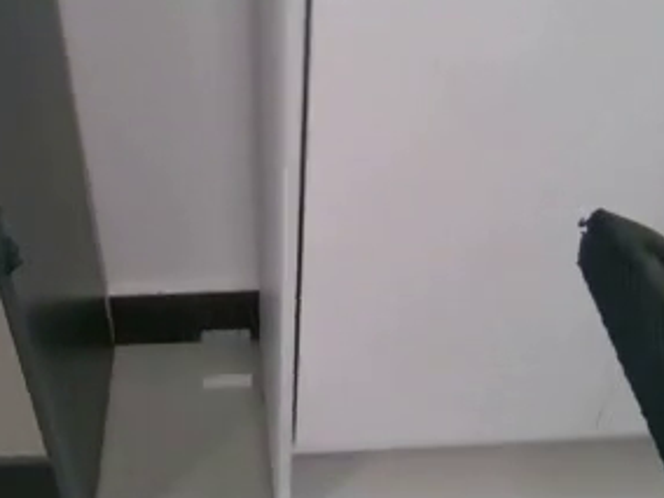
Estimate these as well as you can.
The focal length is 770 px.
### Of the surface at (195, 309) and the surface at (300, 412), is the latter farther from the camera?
No.

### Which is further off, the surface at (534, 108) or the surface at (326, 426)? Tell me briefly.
That's the surface at (326, 426).

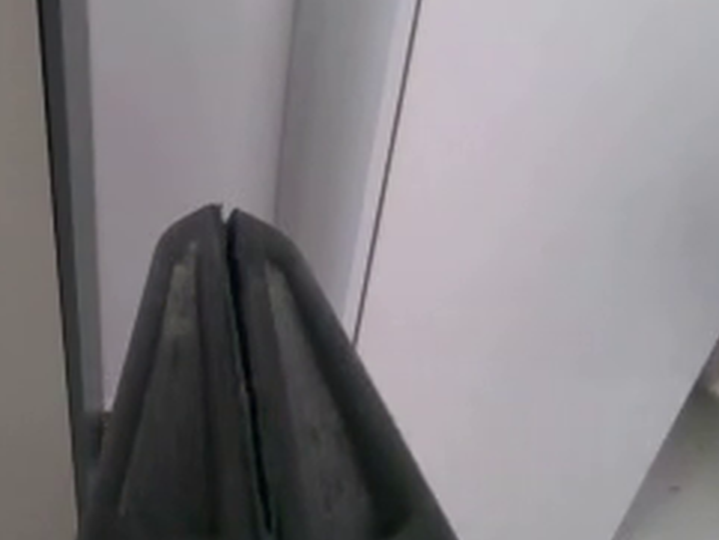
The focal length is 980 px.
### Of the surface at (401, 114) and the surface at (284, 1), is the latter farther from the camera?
Yes.

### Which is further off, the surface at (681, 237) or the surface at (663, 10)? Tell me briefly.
That's the surface at (681, 237).

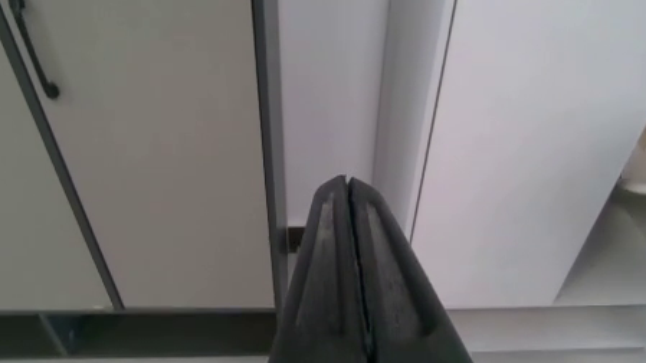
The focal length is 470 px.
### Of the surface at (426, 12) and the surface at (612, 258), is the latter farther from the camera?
Yes.

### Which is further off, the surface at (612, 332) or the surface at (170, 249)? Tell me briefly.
That's the surface at (612, 332).

